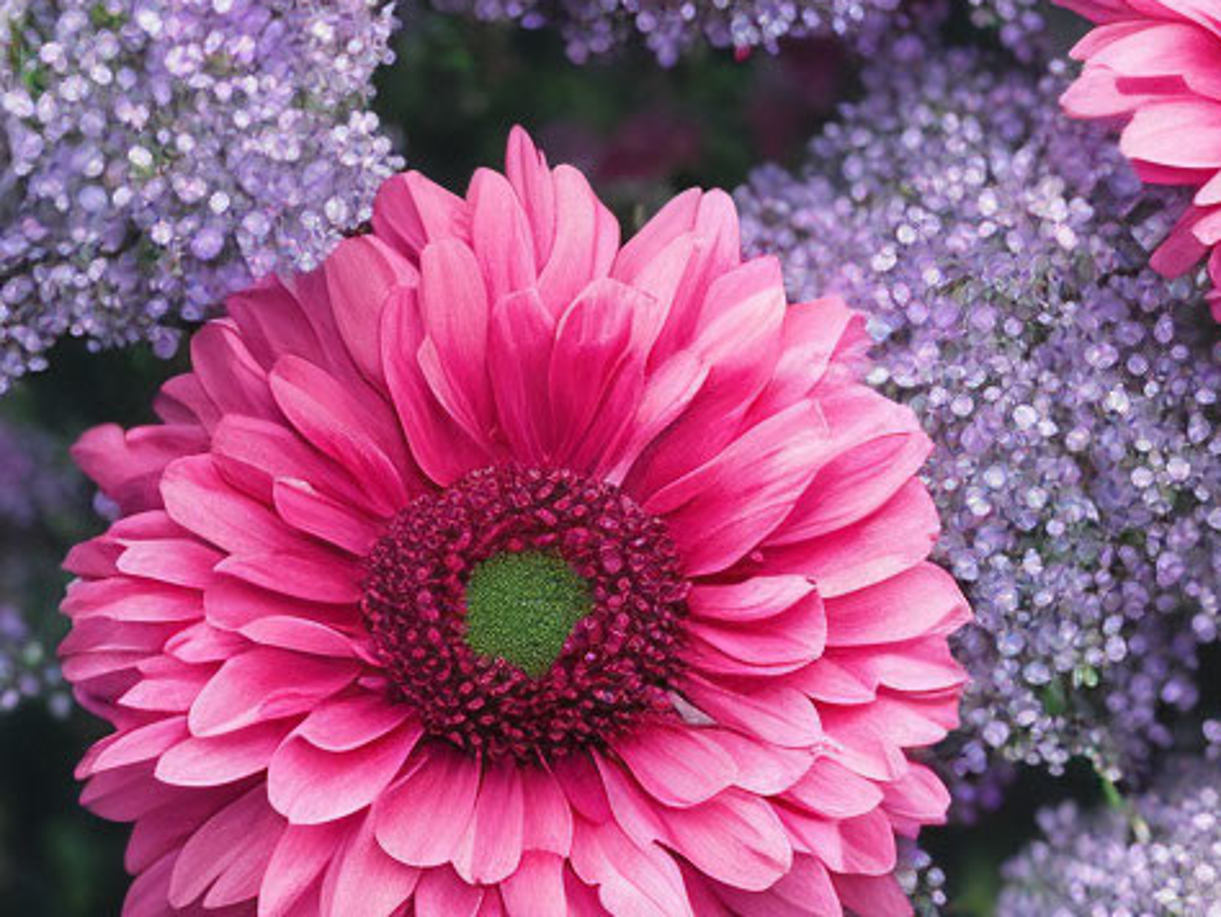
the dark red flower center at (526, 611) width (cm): 3.5
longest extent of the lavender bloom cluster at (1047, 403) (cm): 8.4
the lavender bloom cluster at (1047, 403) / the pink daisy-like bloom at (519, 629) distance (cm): 6.6
